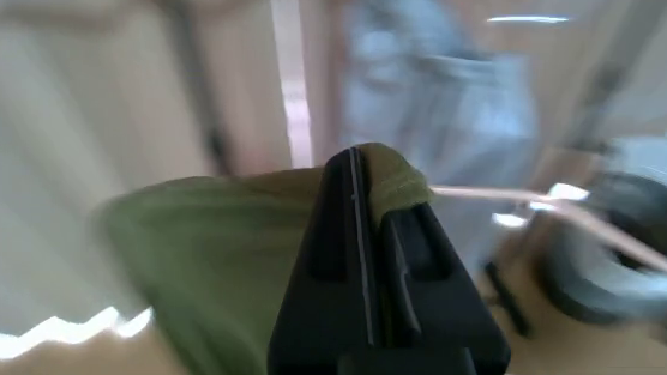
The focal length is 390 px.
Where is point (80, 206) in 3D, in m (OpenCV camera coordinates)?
(-0.569, 0.043, 0.882)

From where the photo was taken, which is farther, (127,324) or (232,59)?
(127,324)

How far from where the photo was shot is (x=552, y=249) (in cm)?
122.0

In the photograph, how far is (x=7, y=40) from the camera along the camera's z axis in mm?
563

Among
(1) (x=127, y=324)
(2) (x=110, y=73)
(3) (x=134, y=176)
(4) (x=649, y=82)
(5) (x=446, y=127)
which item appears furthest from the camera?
(1) (x=127, y=324)

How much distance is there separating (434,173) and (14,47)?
0.652m

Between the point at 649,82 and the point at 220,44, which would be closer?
the point at 220,44

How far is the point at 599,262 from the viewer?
0.950 m

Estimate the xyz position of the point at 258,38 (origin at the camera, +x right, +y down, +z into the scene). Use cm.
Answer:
(-13.3, -26.4, 68.8)

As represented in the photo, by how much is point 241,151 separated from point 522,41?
675 millimetres

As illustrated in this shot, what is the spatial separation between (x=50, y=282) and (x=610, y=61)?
155.0 centimetres

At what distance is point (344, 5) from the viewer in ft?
2.261

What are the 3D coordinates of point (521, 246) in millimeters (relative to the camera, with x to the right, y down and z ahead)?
(666, 208, 1393)

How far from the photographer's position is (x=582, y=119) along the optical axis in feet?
3.639

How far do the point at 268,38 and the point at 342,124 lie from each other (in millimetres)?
240

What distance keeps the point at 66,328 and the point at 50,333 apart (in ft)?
0.171

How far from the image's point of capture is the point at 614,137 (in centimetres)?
120.3

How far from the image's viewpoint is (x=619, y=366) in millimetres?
1145

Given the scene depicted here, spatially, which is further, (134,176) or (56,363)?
(56,363)

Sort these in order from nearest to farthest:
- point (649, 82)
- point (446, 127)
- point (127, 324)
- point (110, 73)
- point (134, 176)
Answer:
point (446, 127) → point (110, 73) → point (134, 176) → point (649, 82) → point (127, 324)

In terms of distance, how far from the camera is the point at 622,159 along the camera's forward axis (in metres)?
1.117

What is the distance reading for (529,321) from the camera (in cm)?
123.5

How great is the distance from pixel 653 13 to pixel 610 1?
0.143 metres
